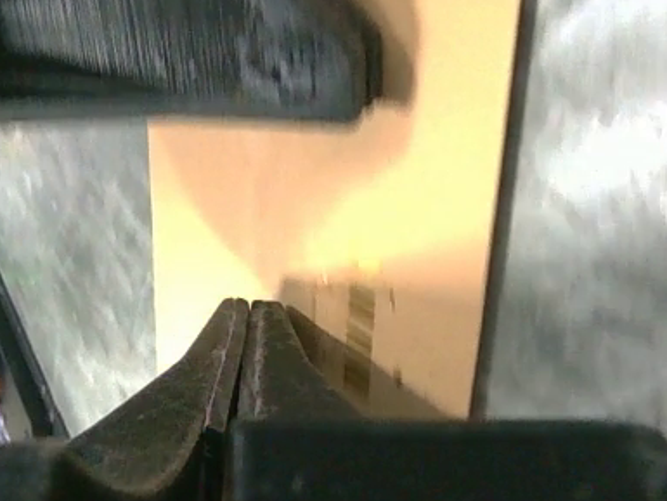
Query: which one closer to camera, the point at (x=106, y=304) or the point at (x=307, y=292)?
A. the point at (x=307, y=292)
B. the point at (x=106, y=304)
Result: A
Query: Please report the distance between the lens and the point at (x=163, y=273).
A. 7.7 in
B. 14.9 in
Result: A
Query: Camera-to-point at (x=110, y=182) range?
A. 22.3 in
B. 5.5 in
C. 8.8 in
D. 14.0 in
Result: C
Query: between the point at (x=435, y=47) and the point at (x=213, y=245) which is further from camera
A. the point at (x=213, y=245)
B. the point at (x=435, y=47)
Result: A
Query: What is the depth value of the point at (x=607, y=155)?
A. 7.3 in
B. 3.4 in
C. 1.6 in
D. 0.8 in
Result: B
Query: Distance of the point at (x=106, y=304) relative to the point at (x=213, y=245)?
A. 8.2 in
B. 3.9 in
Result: B
